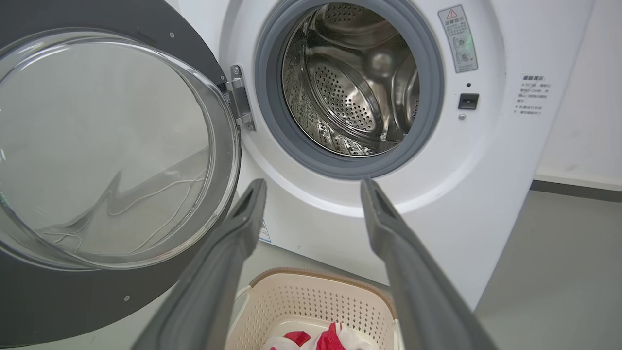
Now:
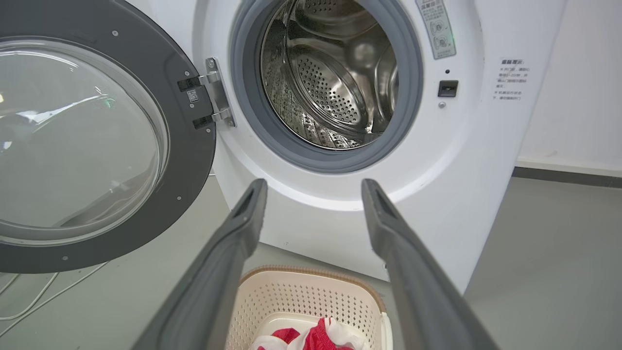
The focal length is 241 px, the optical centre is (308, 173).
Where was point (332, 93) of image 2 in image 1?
[348, 101]
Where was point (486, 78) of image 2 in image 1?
[507, 92]
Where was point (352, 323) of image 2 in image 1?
[363, 329]
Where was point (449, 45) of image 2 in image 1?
[471, 60]
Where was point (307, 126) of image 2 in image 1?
[322, 132]
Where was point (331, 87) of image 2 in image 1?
[347, 94]
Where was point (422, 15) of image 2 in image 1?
[445, 30]
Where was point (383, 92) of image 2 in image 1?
[399, 101]
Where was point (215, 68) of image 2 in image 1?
[239, 74]
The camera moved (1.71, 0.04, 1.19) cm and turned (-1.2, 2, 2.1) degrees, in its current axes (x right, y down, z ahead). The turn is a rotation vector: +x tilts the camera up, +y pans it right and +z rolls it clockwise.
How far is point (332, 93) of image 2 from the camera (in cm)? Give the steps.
Same point in image 1: (348, 101)
Lens distortion: small
Without the rotation = (348, 101) rotated by (1.2, -2, -2.1) degrees = (337, 95)
Disparity in x = 337 - 332 = 5 px, too small to triangulate
Estimated depth ≈ 80.2 cm
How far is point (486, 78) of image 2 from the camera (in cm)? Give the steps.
Same point in image 1: (507, 92)
Lens distortion: too large to triangulate
Estimated depth ≈ 28.6 cm
